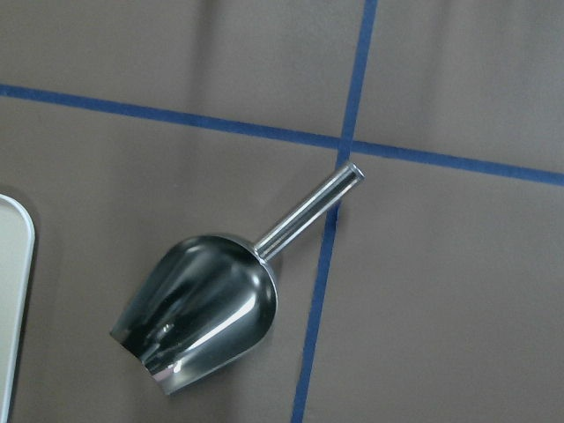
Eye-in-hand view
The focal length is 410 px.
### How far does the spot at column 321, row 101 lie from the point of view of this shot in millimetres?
About 335 mm.

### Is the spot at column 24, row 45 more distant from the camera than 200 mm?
Yep.

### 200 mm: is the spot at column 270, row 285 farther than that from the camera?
Yep.

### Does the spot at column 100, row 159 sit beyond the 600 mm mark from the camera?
Nope.

